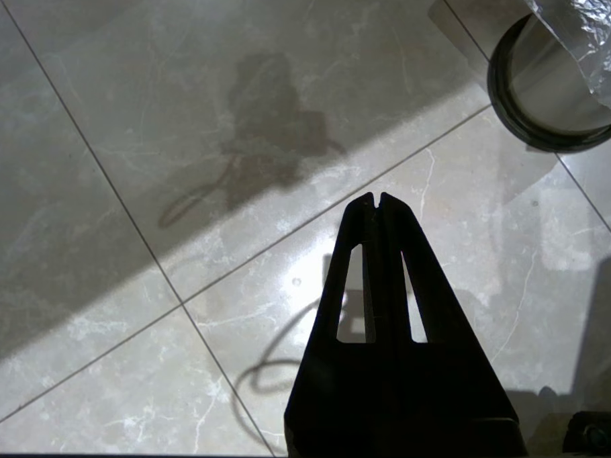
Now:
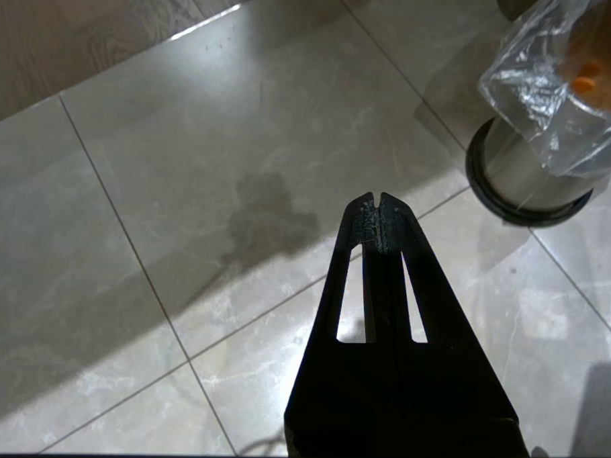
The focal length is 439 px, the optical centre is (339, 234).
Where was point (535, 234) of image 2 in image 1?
[562, 160]
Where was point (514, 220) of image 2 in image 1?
[540, 145]
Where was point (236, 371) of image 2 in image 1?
[233, 314]
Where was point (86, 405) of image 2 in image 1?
[81, 350]
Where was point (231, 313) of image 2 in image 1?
[223, 253]
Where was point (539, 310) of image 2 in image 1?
[560, 247]
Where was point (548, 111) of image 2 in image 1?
[609, 20]
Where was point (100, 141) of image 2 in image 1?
[57, 54]
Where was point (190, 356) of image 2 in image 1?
[183, 299]
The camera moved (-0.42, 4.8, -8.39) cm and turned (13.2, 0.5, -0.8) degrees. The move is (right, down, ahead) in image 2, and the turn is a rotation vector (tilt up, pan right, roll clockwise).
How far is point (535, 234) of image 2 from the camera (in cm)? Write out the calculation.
Match in image 1: (562, 160)
Lens distortion: small
Corrected for the turn = (562, 160) rotated by (-13.2, -0.5, 0.8) degrees = (555, 265)
Disparity in y = 265 - 234 = 31 px
Pixels from centre = 265 - 234 = 31 px
Depth = (focal length · move down - pixels from centre · move ahead) / disparity = (439 · 4.8 - 31 · (-8.39)) / 31 = (2107.2 - (-260.09)) / 31 = 2367.29 / 31 = 76.4 cm
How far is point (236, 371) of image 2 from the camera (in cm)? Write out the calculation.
Match in image 1: (233, 314)
Lens distortion: small
Corrected for the turn = (233, 314) rotated by (-13.2, -0.5, 0.8) degrees = (219, 424)
Disparity in y = 424 - 371 = 53 px
Pixels from centre = 424 - 234 = 190 px
Depth = (focal length · move down - pixels from centre · move ahead) / disparity = (439 · 4.8 - 190 · (-8.39)) / 53 = (2107.2 - (-1594.1)) / 53 = 3701.3 / 53 = 69.8 cm
